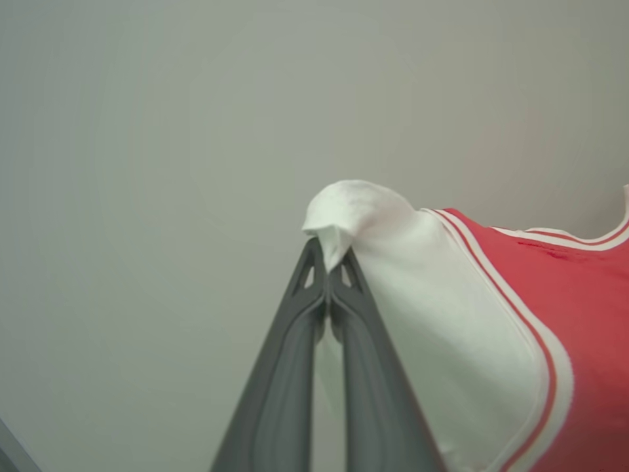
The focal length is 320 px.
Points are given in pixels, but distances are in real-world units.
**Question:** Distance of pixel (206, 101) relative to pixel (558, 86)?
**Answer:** Somewhere around 0.312 metres.

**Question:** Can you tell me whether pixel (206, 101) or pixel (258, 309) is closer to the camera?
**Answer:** Pixel (206, 101) is closest.

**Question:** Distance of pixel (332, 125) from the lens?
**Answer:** Around 0.280 metres.

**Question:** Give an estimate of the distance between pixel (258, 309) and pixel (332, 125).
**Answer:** Just about 0.193 metres.

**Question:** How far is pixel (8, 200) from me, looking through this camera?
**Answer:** 0.292 metres or so.

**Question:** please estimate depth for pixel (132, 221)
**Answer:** Estimated at 0.300 metres.

